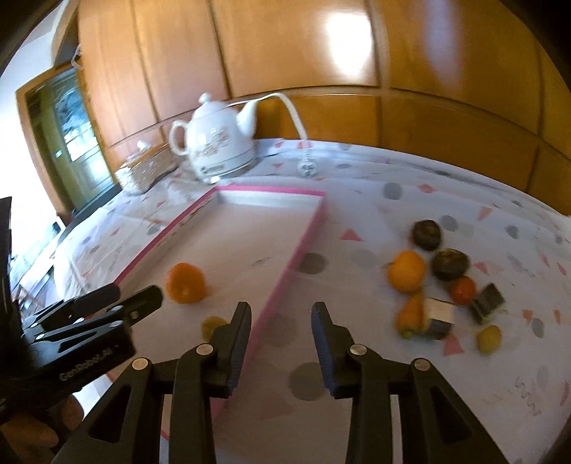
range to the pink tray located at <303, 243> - 21.8 cm.
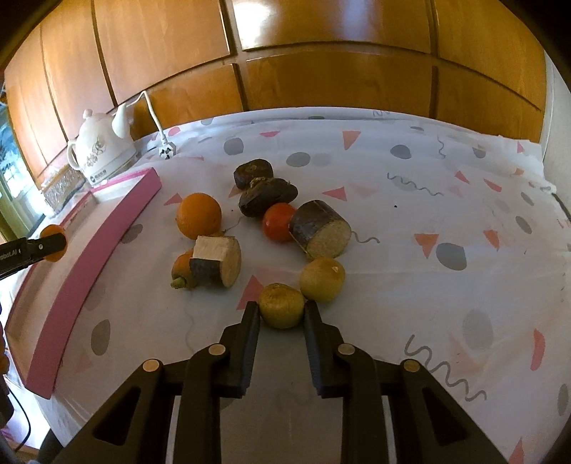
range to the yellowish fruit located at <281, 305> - 10.7 cm.
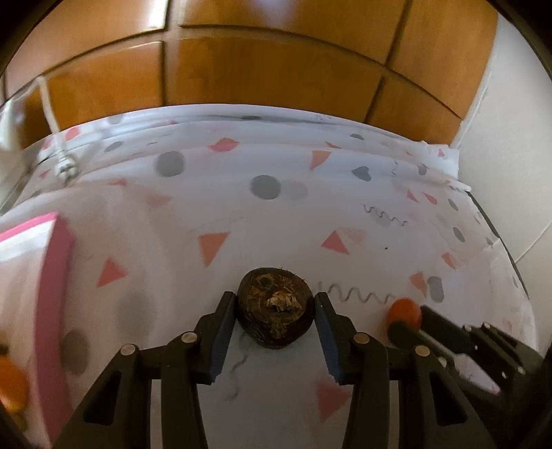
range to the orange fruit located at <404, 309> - 12.2 cm.
